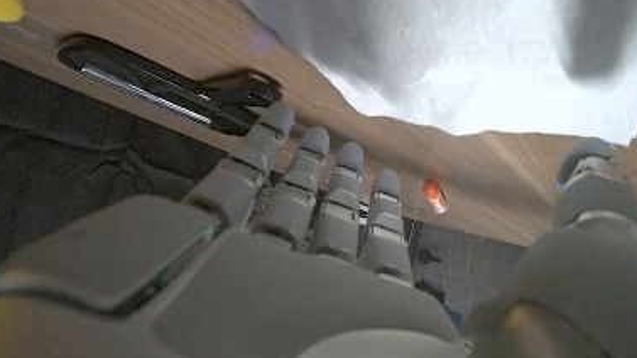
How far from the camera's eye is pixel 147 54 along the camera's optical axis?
311 millimetres

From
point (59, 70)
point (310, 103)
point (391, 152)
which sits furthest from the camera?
point (59, 70)

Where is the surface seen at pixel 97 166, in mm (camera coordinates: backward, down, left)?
(-655, -20, 351)

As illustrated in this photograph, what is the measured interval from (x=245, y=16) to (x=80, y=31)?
0.186 meters

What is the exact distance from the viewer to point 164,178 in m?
0.720

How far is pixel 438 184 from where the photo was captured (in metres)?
0.445

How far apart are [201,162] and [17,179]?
26.5 centimetres

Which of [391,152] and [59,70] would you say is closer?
[391,152]

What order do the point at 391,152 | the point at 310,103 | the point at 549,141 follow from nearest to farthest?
the point at 549,141 → the point at 310,103 → the point at 391,152

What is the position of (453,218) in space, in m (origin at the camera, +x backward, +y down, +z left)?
(-0.731, 0.074, -0.276)

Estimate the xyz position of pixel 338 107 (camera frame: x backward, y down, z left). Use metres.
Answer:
(-0.283, -0.050, -0.017)

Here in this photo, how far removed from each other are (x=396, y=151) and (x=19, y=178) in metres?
0.558

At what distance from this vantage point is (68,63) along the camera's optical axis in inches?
15.13

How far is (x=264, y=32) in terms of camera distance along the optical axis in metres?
0.205

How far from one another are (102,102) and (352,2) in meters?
0.621

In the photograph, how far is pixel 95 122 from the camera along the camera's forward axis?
64.9cm

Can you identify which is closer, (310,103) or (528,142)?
(528,142)

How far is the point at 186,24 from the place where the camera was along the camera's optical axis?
0.227 m

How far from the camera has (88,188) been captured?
2.139 ft

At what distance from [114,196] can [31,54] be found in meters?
0.262

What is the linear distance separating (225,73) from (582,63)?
0.772ft

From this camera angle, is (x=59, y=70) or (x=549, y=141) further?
(x=59, y=70)

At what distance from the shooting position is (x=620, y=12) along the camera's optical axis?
0.100m
